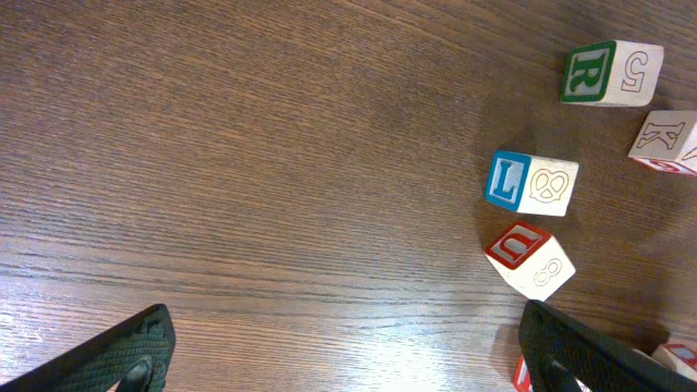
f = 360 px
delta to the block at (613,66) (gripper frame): right: 0.133 m, then up: 0.054 m, then forward: 0.115 m
